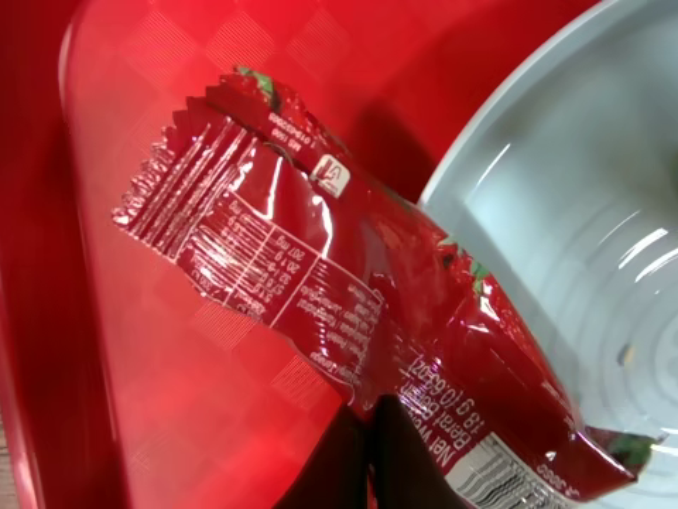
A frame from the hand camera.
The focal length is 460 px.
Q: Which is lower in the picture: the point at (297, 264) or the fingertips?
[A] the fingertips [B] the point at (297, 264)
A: [A] the fingertips
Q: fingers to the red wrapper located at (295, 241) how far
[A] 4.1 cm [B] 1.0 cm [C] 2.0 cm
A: [A] 4.1 cm
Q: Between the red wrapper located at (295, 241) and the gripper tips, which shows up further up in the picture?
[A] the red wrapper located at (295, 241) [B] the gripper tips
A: [A] the red wrapper located at (295, 241)
